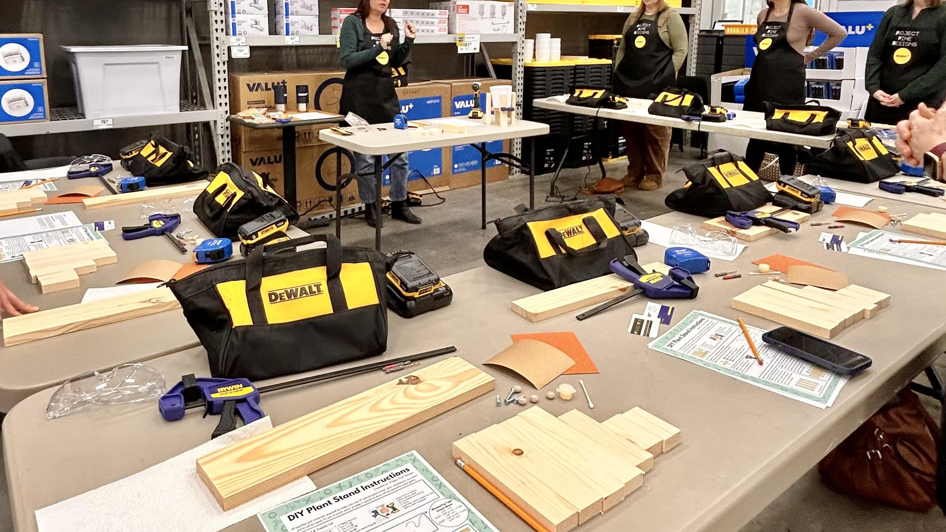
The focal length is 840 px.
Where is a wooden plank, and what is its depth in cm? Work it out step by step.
Location: (339, 430)
Edge pixels: (207, 483), (483, 372)
Span in the image = sqrt((483 - 207)^2 + (483 - 372)^2) = 297 px
Actual span: about 33.8 cm
Depth = focal length * actual span / span in the image = 840 * 33.8 / 297 = 95.6 cm
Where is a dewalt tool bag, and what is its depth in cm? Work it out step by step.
Location: (287, 307)
Edge pixels: (186, 319), (383, 295)
Span in the image = sqrt((383 - 186)^2 + (319 - 295)^2) = 198 px
Actual span: about 26.9 cm
Depth = focal length * actual span / span in the image = 840 * 26.9 / 198 = 114.1 cm
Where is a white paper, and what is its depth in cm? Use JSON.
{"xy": [142, 520], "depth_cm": 85.3}
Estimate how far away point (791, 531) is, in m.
1.696
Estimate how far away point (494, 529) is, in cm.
82.6
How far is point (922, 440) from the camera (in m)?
1.688
